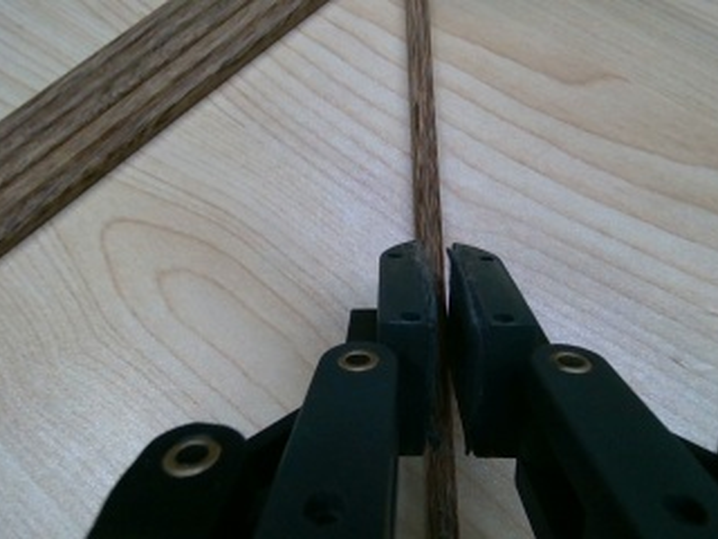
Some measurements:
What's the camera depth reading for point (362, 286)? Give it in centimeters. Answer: The depth at point (362, 286) is 11.8 cm.
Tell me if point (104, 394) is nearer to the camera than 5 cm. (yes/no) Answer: No.
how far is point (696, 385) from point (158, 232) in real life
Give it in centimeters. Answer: Between point (158, 232) and point (696, 385), the distance is 13.3 cm.
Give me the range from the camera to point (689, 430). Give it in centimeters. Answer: Relative to the camera, point (689, 430) sits at a depth of 9.9 cm.
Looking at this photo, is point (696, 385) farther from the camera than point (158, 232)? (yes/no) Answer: No.
